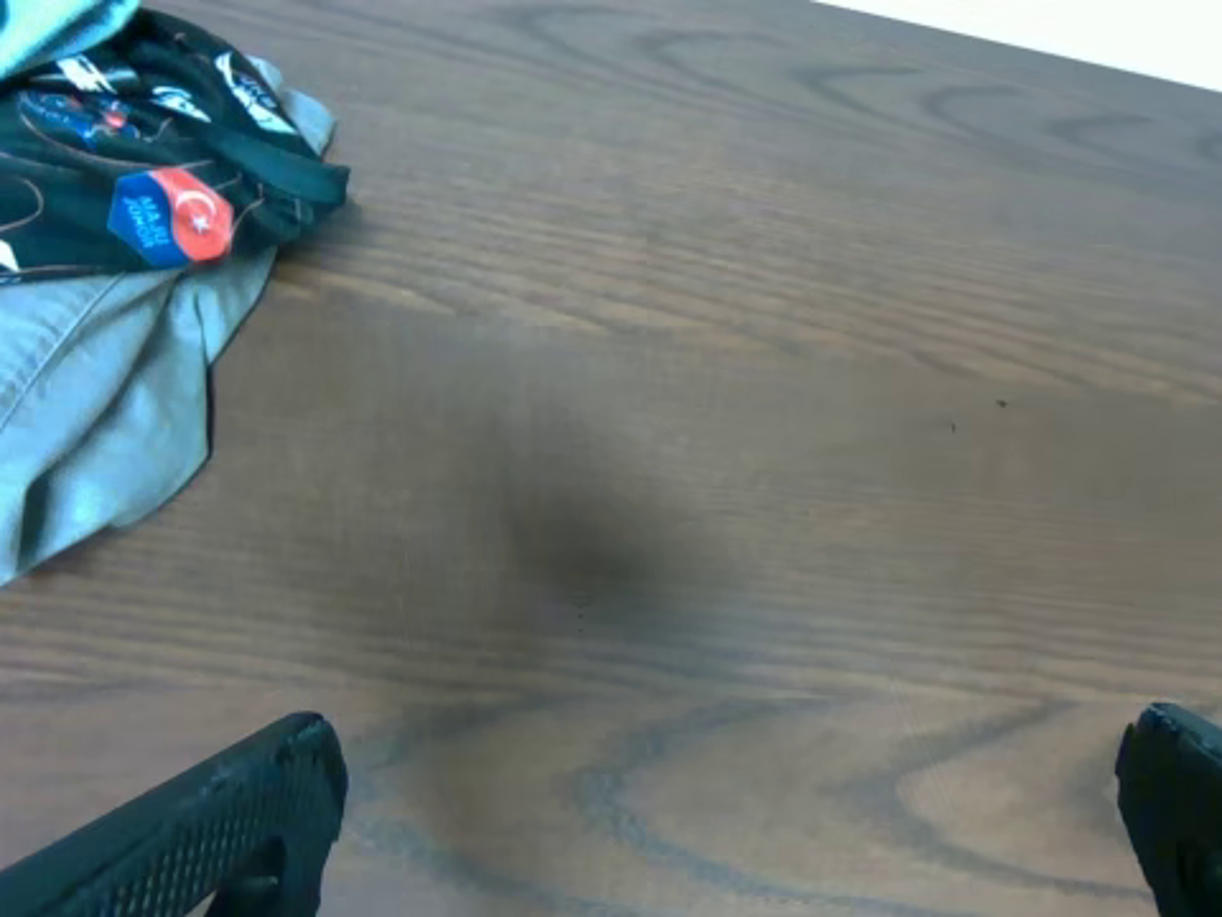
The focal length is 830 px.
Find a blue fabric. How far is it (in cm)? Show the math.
Pixel: (57, 360)
Opposite edges: (76, 277), (108, 525)
Size in the image = √((108 − 76)² + (525 − 277)²) = 250 px
Physical size ≈ 8.8 cm
Depth = focal length × physical size ÷ size in the image = 830 × 8.8 ÷ 250 = 29.2 cm
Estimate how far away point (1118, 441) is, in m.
0.457
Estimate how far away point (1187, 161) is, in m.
0.616
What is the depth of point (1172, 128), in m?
0.636
